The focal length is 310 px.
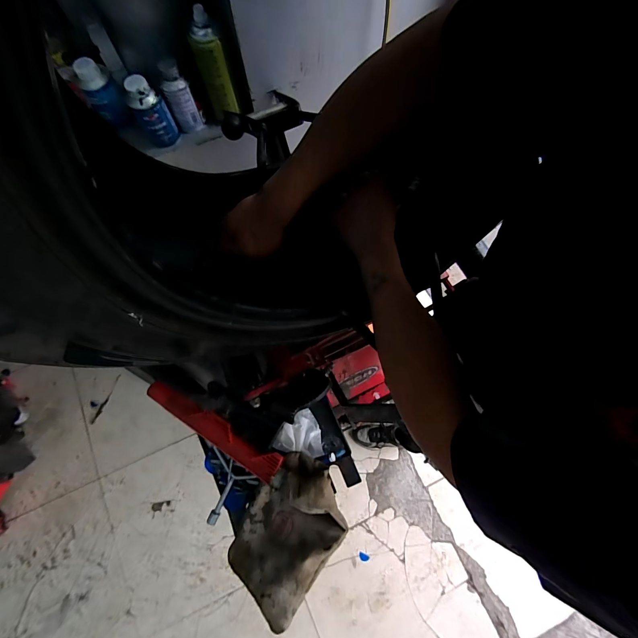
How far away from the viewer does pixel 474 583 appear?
1201mm

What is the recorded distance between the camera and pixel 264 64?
1.898 feet

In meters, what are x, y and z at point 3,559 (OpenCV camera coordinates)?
(-1.229, 0.938, 1.218)

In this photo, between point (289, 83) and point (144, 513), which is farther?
point (144, 513)

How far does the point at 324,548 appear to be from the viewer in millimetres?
458

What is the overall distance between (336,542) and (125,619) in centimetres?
133.2

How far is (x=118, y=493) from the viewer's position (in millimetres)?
1283

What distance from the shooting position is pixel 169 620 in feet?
3.884

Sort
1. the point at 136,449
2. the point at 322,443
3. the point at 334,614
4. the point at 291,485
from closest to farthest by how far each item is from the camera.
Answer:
the point at 291,485
the point at 322,443
the point at 334,614
the point at 136,449

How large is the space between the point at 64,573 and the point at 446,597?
4.851 feet

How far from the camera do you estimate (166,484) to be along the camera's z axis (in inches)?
51.39

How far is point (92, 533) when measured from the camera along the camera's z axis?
1.243 meters

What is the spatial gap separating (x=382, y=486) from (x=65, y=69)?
1.591 meters

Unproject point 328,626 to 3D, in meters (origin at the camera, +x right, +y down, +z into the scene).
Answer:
(0.037, 1.141, 1.159)

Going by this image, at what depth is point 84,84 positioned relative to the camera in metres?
0.562

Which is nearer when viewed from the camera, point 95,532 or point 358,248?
point 358,248

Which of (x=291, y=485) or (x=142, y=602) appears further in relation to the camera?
(x=142, y=602)

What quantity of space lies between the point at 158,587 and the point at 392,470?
3.352 ft

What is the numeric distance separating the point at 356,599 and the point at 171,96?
65.32 inches

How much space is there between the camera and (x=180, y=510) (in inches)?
50.50

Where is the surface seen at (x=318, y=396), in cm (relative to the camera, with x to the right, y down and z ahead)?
(0.0, 13.1, 52.8)

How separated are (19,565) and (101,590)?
0.340 meters

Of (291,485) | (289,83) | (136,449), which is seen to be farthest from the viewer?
(136,449)
